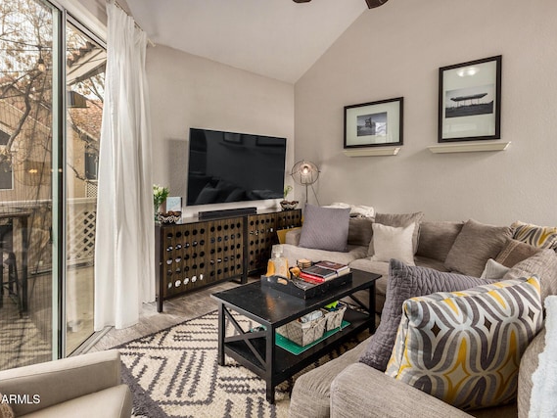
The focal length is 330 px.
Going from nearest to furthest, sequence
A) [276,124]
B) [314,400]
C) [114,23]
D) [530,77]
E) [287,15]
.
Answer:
[314,400], [114,23], [530,77], [287,15], [276,124]

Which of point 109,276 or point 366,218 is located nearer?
point 109,276

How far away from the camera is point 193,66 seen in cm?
362

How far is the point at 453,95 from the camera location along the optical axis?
329cm

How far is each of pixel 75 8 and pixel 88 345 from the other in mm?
2275

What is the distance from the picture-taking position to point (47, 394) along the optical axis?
1.13 meters

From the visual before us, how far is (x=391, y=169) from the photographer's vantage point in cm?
379

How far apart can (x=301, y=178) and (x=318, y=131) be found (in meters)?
0.69

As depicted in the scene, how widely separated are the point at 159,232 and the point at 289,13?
2634 millimetres

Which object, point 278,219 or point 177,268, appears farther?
point 278,219

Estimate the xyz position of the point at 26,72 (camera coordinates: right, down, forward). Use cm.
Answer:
(-134, -72, 178)

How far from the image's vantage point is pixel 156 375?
1.99 meters

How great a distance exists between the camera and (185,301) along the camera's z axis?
318 cm

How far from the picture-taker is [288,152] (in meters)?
4.72

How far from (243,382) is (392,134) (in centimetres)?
301

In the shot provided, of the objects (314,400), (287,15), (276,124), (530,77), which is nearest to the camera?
(314,400)

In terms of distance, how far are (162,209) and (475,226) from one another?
2.79 meters

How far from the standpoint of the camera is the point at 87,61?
96.8 inches

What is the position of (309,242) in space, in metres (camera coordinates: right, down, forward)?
(0.33, 0.35, 3.50)

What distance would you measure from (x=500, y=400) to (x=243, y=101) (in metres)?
3.87

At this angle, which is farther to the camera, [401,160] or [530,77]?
[401,160]

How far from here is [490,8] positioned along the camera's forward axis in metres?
3.08

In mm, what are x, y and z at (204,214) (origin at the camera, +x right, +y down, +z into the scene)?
(-774, 61, 3461)
